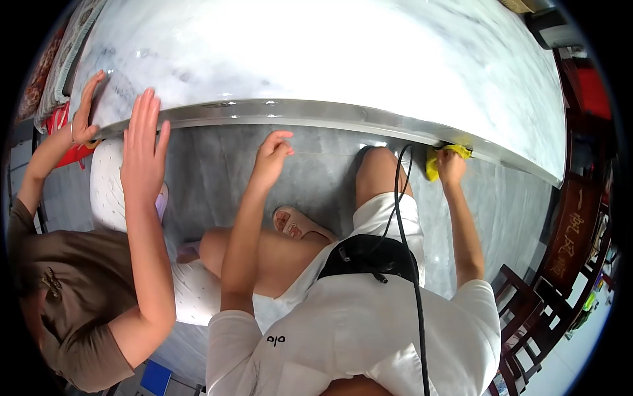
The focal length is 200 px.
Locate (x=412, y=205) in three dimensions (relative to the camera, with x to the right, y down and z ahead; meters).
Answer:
(0.251, 0.003, 0.486)

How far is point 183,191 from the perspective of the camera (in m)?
0.684

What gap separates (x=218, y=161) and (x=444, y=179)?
698mm

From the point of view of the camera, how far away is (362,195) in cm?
54.8

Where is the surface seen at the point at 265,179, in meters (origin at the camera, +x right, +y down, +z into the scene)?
(-0.082, -0.042, 0.324)

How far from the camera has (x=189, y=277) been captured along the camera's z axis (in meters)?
0.402

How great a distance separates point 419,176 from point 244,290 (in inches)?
26.19

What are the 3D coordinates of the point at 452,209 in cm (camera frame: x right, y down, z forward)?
(31.7, 1.1, 39.3)

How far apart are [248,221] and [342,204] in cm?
42.3

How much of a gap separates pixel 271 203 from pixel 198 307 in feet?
1.391

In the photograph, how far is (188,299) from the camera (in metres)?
0.373

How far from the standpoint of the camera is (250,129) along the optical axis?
62.1 cm

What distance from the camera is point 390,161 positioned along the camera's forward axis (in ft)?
1.735

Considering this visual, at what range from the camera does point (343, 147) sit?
2.093ft

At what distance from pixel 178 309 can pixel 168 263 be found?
211 millimetres

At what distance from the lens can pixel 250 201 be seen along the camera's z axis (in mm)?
321

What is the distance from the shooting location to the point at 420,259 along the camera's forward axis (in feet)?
1.407
